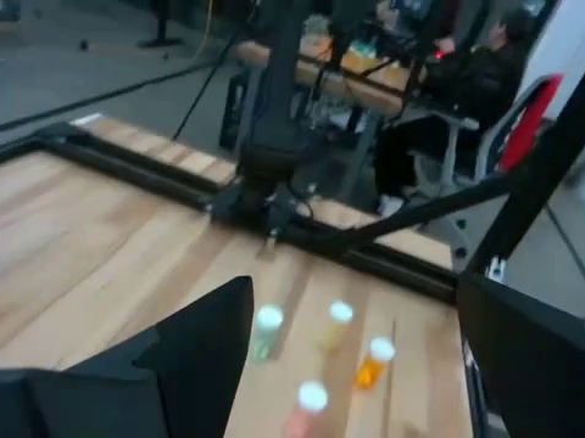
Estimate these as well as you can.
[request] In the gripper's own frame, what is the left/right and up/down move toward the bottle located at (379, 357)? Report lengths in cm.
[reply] 5.4 right, 21.6 down
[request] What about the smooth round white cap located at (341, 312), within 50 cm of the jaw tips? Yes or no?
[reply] yes
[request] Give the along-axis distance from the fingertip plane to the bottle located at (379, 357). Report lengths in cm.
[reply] 24.1
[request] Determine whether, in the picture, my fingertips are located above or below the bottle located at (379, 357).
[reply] above
